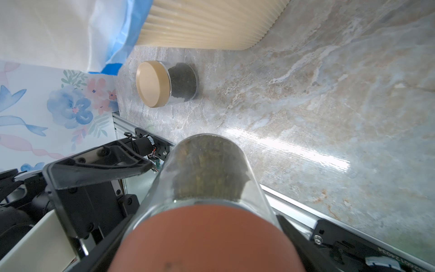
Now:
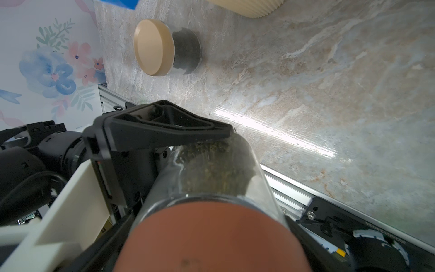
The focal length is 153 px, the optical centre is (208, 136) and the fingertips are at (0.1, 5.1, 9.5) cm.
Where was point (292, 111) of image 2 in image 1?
[285, 132]
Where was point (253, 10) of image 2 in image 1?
[239, 45]
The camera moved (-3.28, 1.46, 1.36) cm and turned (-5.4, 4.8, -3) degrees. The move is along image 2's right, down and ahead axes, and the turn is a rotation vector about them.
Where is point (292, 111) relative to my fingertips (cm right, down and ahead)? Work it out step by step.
In image 1: (285, 132)
Lens distortion: small
With the camera's turn undone = (285, 132) rotated by (5.4, -4.8, 3) degrees = (270, 122)
Parallax in x = 270 - 292 = -22 px
Pixels from centre = 270 - 208 = 62 px
Depth = (focal length · move right - pixels from centre · move ahead) / parallax = (153 · (-3.28) - 62 · 1.36) / (-22) = (-501.84 - 84.32) / (-22) = -586.16 / (-22) = 26.6 cm
Right of the camera ≈ 14.8 cm
Down from the camera ≈ -4.0 cm
From the fingertips = (right, down, depth) - fingertips = (14.8, -4.0, 26.6) - (0.1, 5.1, 9.5) = (14.7, -9.1, 17.1) cm
Between the fingers? no
